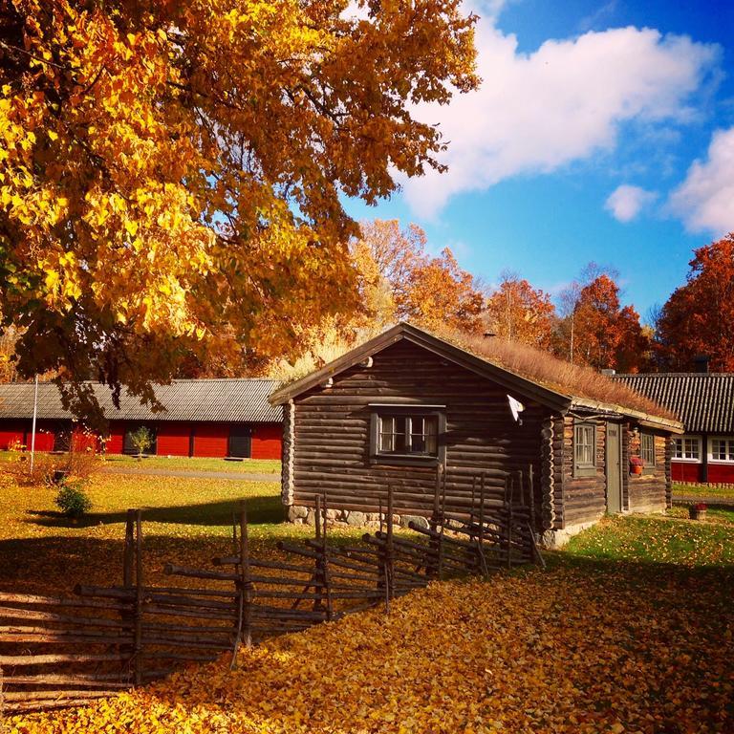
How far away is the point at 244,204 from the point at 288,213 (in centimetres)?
54

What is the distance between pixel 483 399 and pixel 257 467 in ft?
73.2

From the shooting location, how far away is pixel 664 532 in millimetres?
16812

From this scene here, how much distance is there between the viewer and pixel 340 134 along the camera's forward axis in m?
10.0

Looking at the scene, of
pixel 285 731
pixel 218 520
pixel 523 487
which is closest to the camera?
pixel 285 731

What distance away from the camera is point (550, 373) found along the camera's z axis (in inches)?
748

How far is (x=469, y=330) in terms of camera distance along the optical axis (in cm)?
4978

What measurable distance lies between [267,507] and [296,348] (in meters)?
14.3

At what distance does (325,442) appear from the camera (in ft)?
61.5

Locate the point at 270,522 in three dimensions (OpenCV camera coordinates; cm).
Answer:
(-267, 432, 1938)

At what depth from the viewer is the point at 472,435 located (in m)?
17.0

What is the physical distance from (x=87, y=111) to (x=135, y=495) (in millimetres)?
21456

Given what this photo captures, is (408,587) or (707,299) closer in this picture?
(408,587)

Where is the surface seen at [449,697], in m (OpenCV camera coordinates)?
(0.84, 3.37, 7.11)

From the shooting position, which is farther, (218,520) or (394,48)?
(218,520)

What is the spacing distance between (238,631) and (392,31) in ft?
25.3

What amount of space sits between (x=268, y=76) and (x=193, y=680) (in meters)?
7.21

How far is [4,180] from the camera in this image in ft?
20.2

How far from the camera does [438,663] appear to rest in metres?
8.07

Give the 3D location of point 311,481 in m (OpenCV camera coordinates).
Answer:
(-1.52, 3.10, 18.92)

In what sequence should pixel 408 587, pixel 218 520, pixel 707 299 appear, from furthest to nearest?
pixel 707 299, pixel 218 520, pixel 408 587

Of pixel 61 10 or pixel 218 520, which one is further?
pixel 218 520

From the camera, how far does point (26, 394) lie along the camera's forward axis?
49.1m
